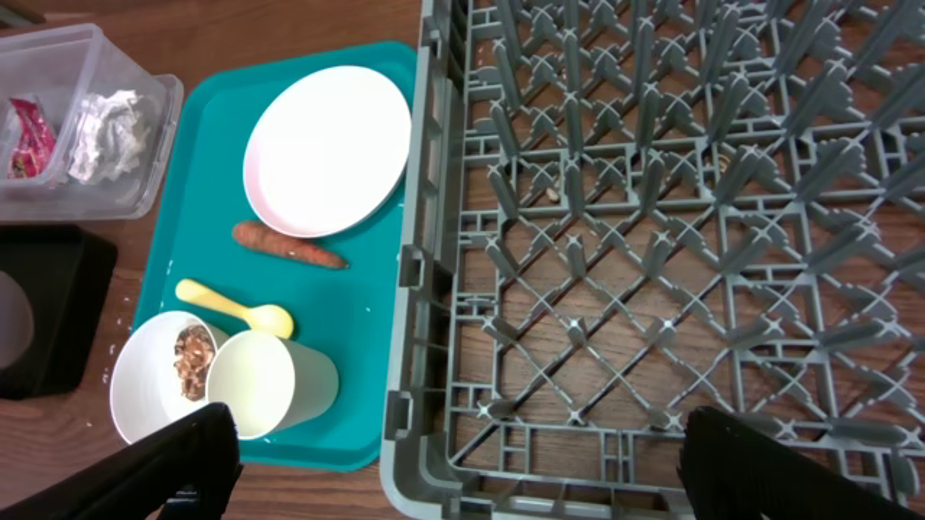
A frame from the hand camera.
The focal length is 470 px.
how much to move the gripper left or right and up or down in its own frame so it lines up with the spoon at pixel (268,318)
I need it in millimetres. left 178 millimetres, then down 160 millimetres
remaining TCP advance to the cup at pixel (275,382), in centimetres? 20.0 centimetres
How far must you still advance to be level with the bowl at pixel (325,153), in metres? 0.407 metres
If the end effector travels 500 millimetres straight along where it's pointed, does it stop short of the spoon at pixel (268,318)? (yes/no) no
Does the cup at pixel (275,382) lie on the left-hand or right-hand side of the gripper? left
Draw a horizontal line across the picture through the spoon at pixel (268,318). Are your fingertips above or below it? below
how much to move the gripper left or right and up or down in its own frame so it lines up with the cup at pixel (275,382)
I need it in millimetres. left 135 millimetres, then down 153 millimetres
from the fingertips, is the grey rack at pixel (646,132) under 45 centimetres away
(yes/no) yes
